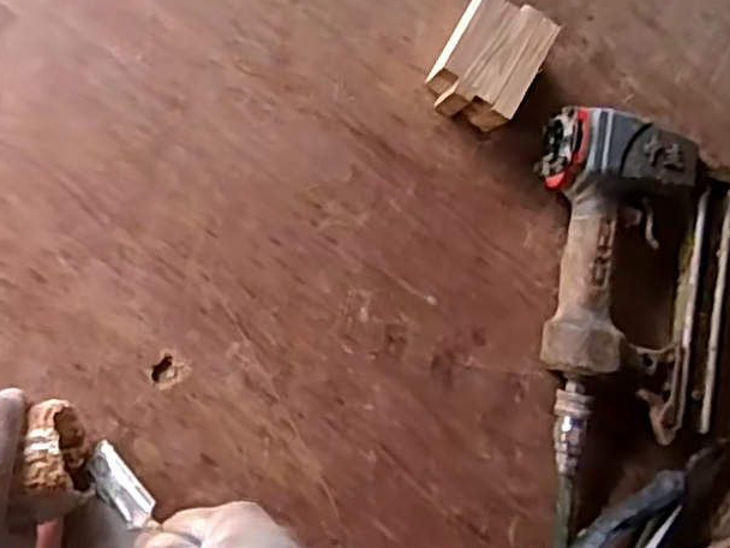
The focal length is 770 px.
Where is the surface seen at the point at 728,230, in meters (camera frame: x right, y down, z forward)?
(0.273, -0.034, 0.616)

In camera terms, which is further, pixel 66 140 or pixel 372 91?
pixel 372 91

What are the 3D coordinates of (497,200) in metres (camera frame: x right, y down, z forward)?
(0.100, -0.058, 0.606)

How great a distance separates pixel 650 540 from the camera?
0.60m

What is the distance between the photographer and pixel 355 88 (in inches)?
22.91

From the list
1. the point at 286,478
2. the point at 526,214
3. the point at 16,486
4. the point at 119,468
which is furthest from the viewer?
the point at 526,214

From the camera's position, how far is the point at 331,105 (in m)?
0.58

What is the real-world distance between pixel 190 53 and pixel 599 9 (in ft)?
1.09

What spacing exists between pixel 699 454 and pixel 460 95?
1.074ft

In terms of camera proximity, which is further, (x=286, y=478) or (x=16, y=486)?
(x=286, y=478)

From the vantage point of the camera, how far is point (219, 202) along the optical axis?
553 mm

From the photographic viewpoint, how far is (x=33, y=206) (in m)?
0.52

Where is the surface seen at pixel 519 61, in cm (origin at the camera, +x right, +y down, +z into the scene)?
(11.1, -15.5, 57.0)

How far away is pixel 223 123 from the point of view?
55.7 cm

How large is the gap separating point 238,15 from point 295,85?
6.9 centimetres

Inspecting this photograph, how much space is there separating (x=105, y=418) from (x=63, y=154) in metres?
0.19

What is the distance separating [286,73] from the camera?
0.57 meters

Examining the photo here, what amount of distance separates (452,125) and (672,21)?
0.20 metres

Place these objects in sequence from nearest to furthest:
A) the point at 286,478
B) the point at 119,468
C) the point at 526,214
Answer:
the point at 119,468 → the point at 286,478 → the point at 526,214

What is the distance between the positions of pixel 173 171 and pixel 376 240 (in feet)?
0.52

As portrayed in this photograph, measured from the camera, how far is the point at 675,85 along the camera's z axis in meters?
0.64

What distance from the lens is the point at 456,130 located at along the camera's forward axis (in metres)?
0.60
